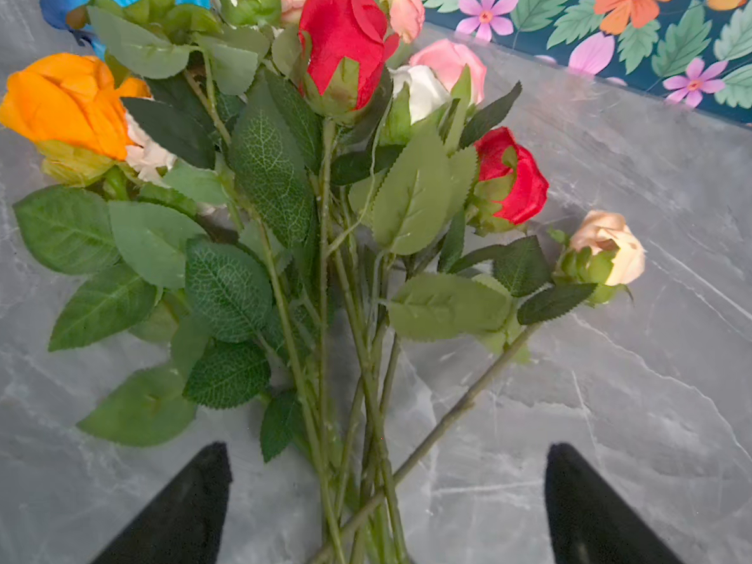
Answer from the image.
Prompt: From the tips of the fingers, how far forward along the approach axis is the stems at (376, 436)?
Response: 6.6cm

Prompt: Is the closest approach of the TCP's axis to the stems at (376, 436) within 3cm? Yes or no?
Response: no

